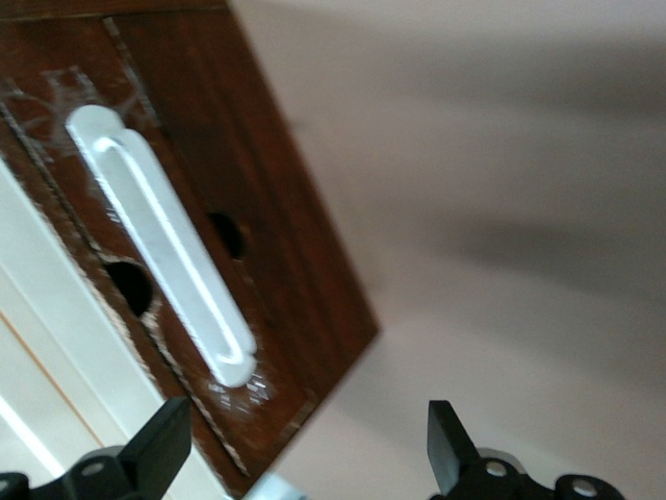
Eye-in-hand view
measured distance the cream panel at pixel (53, 354) to the point at (323, 463): 0.632 m
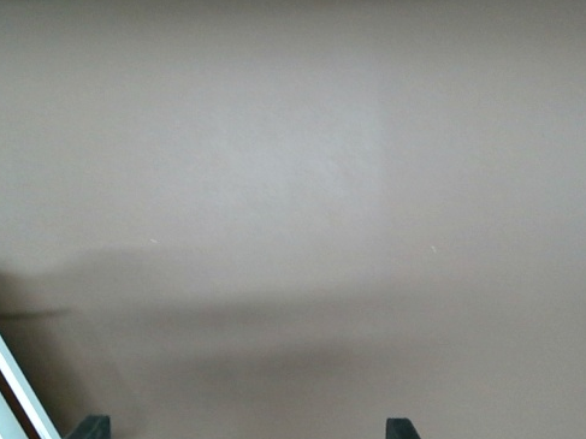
measured distance the point at (100, 247) to the point at (368, 399): 0.380 m
